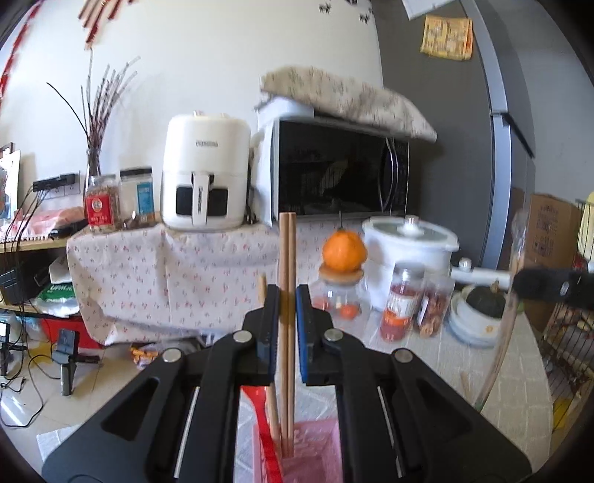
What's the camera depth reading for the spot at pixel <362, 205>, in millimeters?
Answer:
approx. 628 mm
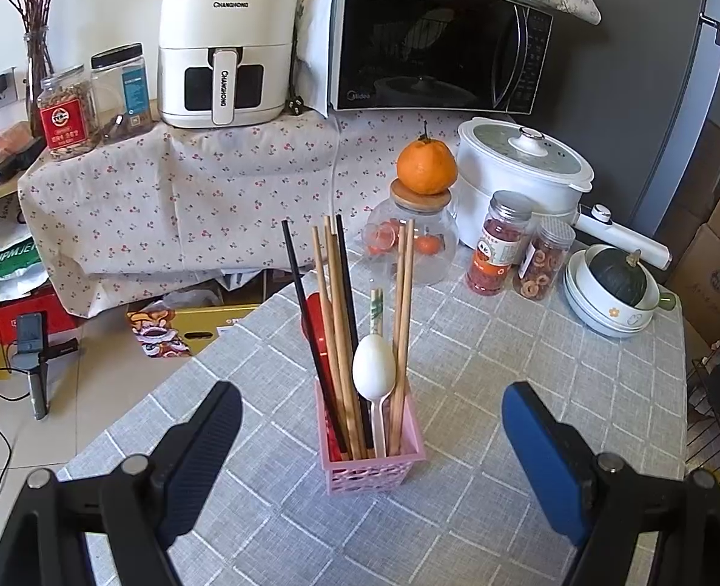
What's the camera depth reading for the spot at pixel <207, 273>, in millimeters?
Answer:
approx. 656 mm
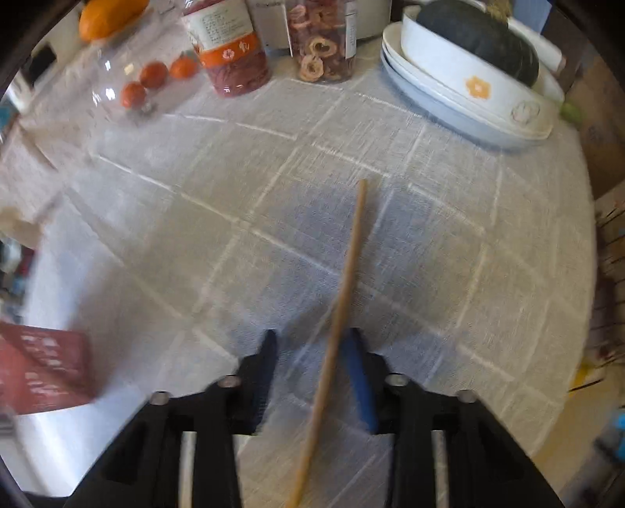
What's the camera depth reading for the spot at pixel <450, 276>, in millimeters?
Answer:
approx. 124 mm
